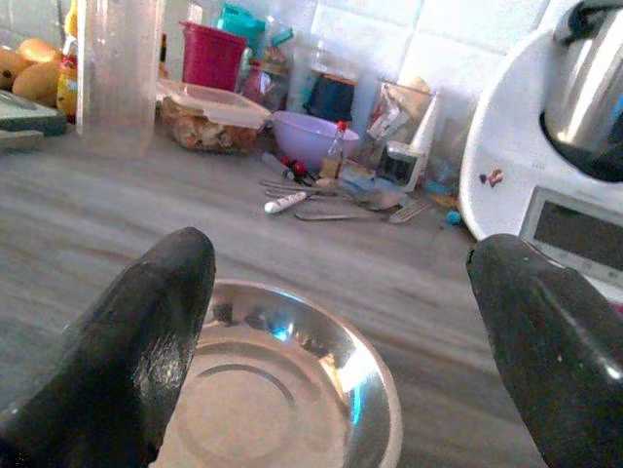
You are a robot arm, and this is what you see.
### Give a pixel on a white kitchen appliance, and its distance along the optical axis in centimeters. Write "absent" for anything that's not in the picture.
(545, 186), 45.0cm

